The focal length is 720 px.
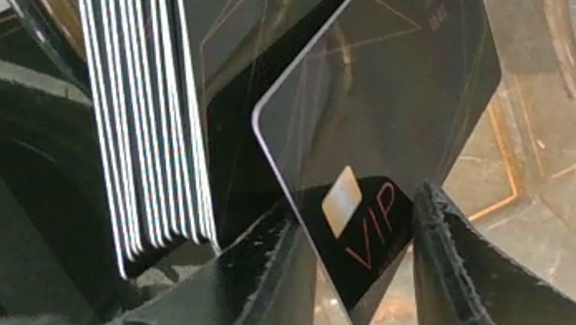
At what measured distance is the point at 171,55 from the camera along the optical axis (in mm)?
95

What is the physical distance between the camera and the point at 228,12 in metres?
0.100

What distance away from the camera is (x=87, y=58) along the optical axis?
102 millimetres

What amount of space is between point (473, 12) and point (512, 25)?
18 millimetres

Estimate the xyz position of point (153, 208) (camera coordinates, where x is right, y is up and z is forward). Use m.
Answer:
(-0.019, -0.006, 0.108)

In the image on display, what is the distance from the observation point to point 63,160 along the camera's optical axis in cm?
14.8

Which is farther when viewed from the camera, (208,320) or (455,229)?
(455,229)

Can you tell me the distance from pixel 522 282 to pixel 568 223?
14.1 cm

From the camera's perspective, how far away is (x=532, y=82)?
19.0 centimetres

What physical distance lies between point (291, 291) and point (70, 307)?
0.064m

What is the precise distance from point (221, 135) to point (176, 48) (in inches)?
0.57

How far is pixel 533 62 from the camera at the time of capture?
18.7 centimetres

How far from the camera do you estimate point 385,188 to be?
135mm

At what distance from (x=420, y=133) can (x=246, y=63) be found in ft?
0.177

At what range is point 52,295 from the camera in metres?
0.149

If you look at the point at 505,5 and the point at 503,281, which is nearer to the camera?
the point at 503,281

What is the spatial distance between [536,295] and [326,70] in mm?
51

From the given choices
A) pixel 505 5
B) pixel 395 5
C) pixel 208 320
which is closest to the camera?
pixel 208 320

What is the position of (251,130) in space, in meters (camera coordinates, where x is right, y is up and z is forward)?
(-0.005, 0.005, 0.109)

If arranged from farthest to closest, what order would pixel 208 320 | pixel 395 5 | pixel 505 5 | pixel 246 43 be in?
1. pixel 505 5
2. pixel 395 5
3. pixel 246 43
4. pixel 208 320

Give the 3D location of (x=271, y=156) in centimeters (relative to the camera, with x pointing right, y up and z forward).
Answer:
(-0.2, 0.1, 10.7)

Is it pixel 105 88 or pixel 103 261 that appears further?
pixel 103 261

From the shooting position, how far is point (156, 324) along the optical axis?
0.263ft
